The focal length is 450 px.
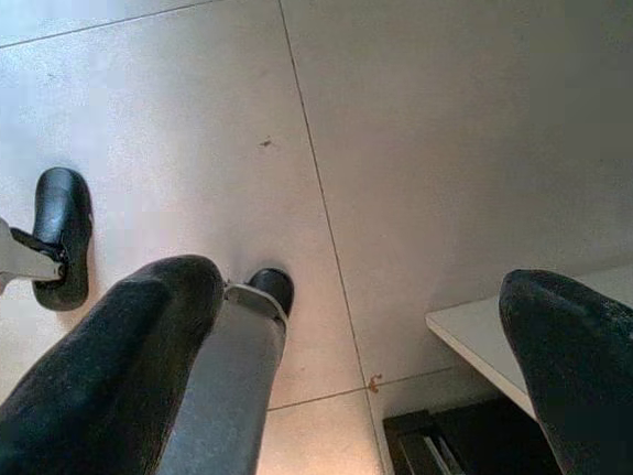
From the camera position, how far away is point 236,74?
606 mm

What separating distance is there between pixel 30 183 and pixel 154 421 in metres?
0.66

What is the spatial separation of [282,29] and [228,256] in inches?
12.50

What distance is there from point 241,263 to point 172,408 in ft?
1.82

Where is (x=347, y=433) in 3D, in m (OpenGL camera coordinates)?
(0.046, -0.291, -0.658)

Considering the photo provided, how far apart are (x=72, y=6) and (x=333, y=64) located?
356 millimetres

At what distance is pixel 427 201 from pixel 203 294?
1.866ft

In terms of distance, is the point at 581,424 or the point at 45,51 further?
the point at 45,51

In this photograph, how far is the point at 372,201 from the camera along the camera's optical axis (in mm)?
625

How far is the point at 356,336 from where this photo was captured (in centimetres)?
64.4

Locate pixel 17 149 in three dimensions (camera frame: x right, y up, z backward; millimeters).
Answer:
(-407, 120, -606)

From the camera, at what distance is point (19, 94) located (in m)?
0.60

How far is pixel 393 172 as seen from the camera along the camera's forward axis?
2.042 feet

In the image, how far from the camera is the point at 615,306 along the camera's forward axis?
73 millimetres

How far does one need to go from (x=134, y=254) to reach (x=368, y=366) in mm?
368

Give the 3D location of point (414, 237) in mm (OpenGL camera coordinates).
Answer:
(139, 0, -632)

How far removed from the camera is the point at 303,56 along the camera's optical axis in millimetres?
606

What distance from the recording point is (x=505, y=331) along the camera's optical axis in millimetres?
99

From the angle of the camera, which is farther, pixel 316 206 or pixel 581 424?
pixel 316 206

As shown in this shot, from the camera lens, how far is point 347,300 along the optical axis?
639 millimetres

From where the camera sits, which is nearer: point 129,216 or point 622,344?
point 622,344
